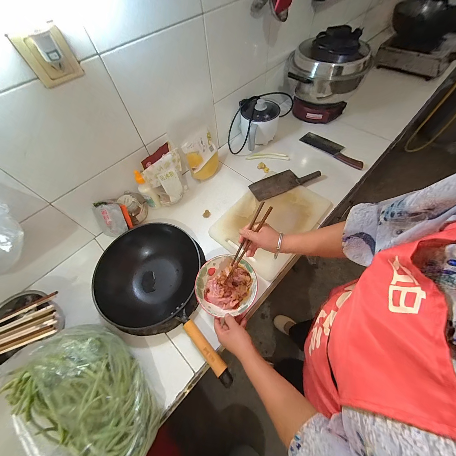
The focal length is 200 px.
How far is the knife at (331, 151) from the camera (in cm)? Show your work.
Opposite edges: (304, 134), (363, 165)
Real size across the view ≈ 29.4 cm
Apparent size = sqrt((363 - 304)^2 + (165 - 134)^2) = 67 px
Distance = focal length * real size / apparent size = 200 * 29.4 / 67 = 87.8 cm
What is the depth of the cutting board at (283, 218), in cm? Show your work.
Opposite edges: (322, 196), (256, 274)
Real size across the view ≈ 37.0 cm
Apparent size = sqrt((322 - 256)^2 + (274 - 196)^2) = 102 px
Distance = focal length * real size / apparent size = 200 * 37.0 / 102 = 72.5 cm
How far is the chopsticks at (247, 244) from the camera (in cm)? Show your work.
Opposite edges: (269, 206), (227, 279)
Real size across the view ≈ 21.5 cm
Apparent size = sqrt((269 - 227)^2 + (279 - 206)^2) = 84 px
Distance = focal length * real size / apparent size = 200 * 21.5 / 84 = 51.2 cm
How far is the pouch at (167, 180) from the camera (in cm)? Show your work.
Opposite edges: (154, 162), (180, 200)
Real size across the view ≈ 16.9 cm
Apparent size = sqrt((180 - 154)^2 + (200 - 162)^2) = 46 px
Distance = focal length * real size / apparent size = 200 * 16.9 / 46 = 73.5 cm
